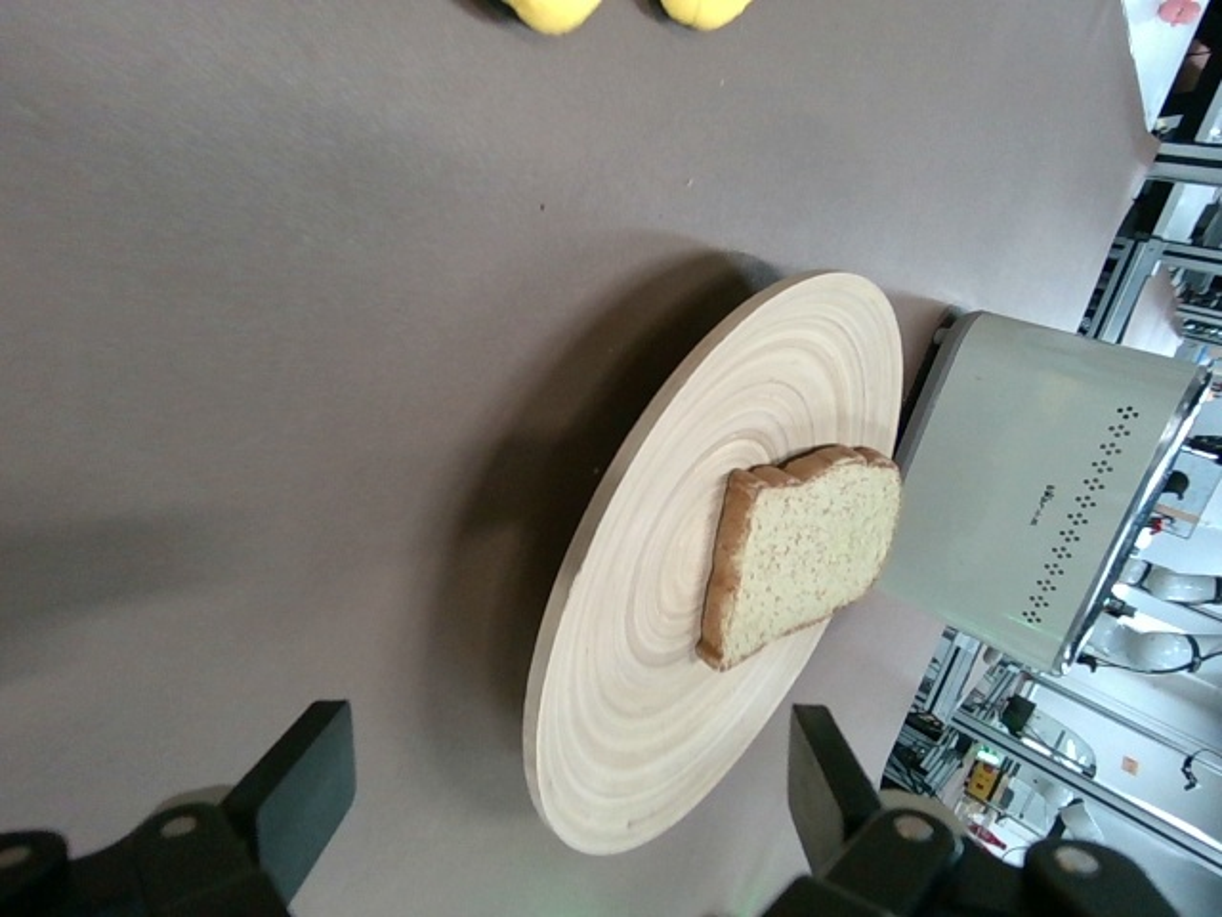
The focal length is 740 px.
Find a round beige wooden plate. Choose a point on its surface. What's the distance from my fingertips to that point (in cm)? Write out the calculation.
Where the fingertips would meet: at (570, 746), depth ≈ 16.4 cm
Round beige wooden plate: at (634, 726), depth ≈ 36.7 cm
Forward = object depth - fingertip depth = 36.7 - 16.4 = 20.3 cm
Right of the fingertips ≈ 1.9 cm
Down from the fingertips ≈ 6.7 cm
Total distance = √(forward² + right² + down²) = √(20.3² + 1.9² + 6.7²) = 21.5 cm
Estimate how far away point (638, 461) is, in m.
0.256
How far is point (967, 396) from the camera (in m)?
0.556
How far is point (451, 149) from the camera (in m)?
0.199
